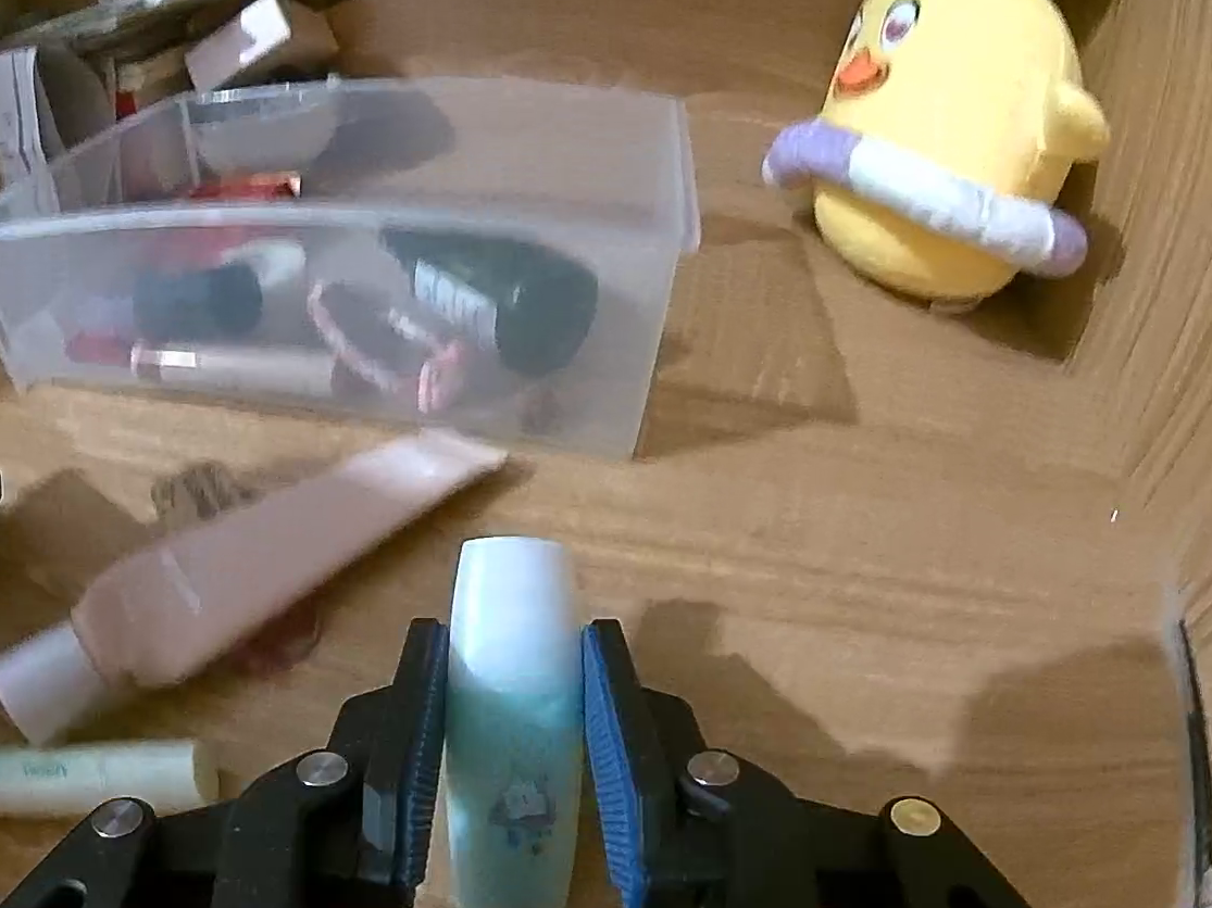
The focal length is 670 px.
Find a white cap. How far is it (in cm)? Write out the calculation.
Location: (514, 610)
Edge pixels: (451, 616), (577, 616)
Size in the image = 577 - 451 = 126 px
Actual size ≈ 2.1 cm
Distance from the camera = focal length × actual size / size in the image = 670 × 2.1 / 126 = 11.2 cm
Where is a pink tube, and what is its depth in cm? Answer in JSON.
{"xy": [260, 582], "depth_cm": 14.7}
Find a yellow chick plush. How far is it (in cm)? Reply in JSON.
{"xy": [956, 159], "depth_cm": 19.8}
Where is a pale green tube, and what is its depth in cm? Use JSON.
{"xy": [32, 778], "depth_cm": 10.5}
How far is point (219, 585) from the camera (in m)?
0.143
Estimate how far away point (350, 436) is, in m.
0.206
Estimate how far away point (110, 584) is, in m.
0.129
